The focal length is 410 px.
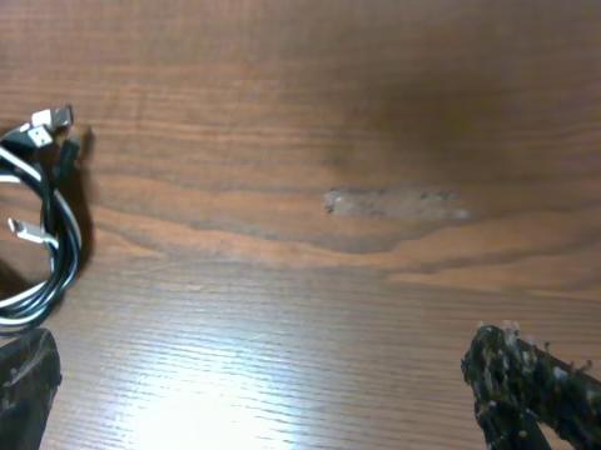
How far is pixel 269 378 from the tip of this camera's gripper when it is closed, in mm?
165

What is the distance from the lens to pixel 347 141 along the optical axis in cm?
25.1

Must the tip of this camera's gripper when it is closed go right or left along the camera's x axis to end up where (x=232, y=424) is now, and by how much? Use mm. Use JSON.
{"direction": "left", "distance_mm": 32}

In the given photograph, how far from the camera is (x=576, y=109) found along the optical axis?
24.3 centimetres

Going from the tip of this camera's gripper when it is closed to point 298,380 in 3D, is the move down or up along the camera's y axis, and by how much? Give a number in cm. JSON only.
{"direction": "down", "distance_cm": 6.0}

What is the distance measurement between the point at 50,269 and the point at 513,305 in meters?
0.291

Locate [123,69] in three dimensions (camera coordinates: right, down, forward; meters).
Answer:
(-0.121, -0.107, 0.265)

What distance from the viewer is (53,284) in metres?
0.243

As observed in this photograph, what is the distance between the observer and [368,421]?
0.796 ft

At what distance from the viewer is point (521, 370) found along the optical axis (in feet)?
0.267

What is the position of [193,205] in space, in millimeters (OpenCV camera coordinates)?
(-69, -13, 257)

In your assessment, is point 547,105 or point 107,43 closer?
point 547,105

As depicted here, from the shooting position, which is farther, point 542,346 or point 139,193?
point 139,193

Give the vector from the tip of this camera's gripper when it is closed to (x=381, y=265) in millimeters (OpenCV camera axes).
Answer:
(57, -10, 152)

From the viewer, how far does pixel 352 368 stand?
245 millimetres

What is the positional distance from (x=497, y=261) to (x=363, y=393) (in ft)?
0.353

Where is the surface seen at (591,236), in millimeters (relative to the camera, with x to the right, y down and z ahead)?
(158, 6, 239)

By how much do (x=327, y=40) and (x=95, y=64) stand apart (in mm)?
159

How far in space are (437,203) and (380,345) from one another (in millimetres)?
90

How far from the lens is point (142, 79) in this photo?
0.263 m

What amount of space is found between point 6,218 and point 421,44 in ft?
0.980

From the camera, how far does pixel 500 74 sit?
0.811 ft

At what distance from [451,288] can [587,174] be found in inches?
3.80

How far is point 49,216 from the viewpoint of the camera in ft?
0.781
